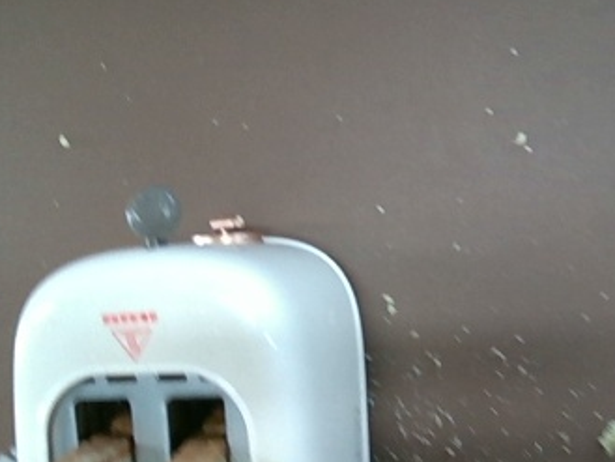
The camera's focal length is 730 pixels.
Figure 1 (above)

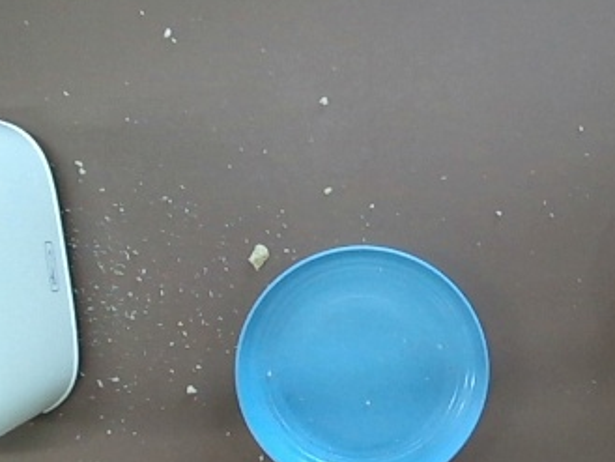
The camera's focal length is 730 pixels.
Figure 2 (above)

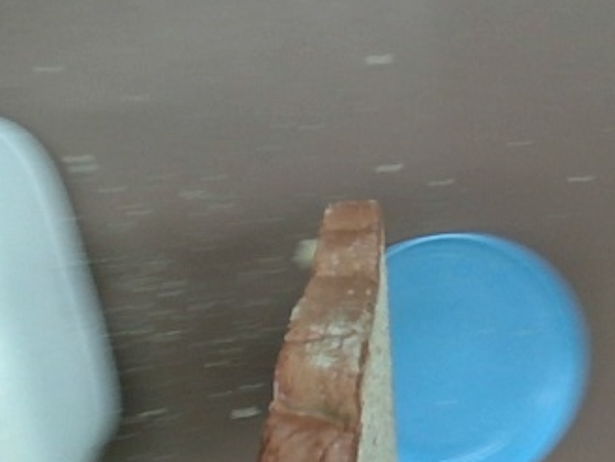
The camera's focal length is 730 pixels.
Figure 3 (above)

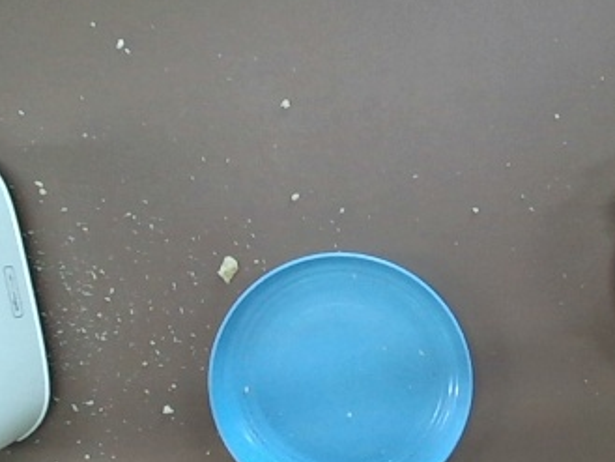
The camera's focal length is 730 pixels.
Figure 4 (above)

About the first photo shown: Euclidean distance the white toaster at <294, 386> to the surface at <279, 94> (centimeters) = 22.0
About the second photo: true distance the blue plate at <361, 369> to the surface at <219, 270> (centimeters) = 13.9
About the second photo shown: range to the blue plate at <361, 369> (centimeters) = 57.5
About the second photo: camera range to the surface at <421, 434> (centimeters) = 56.8
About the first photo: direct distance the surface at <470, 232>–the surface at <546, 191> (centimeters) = 5.1
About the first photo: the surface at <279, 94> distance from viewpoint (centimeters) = 45.7
